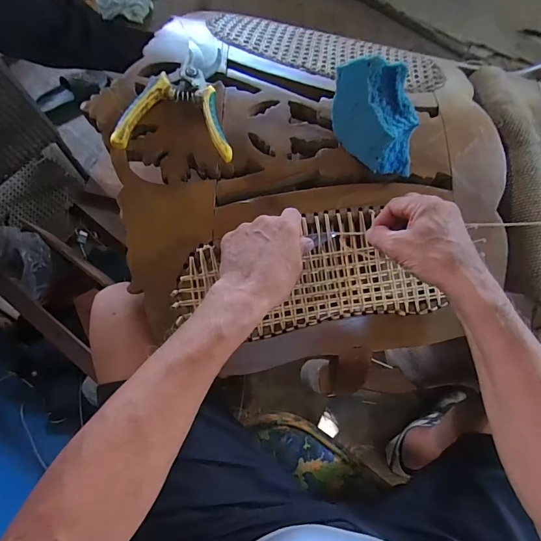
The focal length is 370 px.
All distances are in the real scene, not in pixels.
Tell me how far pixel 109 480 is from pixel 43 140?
2.958ft

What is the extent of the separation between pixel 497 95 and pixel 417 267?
1.204 ft

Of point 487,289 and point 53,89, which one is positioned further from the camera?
point 53,89

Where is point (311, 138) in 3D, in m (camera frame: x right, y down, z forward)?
(0.053, -0.170, 0.473)

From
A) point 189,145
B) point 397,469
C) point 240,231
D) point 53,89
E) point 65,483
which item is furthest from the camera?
point 53,89

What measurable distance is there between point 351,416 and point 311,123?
2.193ft

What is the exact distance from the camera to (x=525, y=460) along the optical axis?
0.302 metres

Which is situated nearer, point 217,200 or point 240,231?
point 240,231

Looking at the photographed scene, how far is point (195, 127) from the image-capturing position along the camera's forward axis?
44.8 cm

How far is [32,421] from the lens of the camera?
29.27 inches

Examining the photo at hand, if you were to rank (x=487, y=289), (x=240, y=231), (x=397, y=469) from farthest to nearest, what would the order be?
1. (x=397, y=469)
2. (x=240, y=231)
3. (x=487, y=289)

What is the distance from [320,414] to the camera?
897mm

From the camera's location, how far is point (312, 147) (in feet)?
1.568

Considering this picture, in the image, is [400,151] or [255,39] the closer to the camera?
[400,151]

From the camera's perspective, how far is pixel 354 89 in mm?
435

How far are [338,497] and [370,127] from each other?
1.622ft

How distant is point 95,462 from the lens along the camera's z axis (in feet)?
0.849

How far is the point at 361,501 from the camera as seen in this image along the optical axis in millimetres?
516

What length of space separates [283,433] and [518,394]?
32.7 cm

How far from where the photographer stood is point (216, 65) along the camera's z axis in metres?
0.483

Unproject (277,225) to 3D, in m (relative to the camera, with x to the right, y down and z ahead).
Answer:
(0.007, -0.044, 0.365)

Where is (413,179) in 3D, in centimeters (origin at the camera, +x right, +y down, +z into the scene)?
(18.7, -11.9, 47.9)

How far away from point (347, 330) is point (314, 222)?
14.1cm
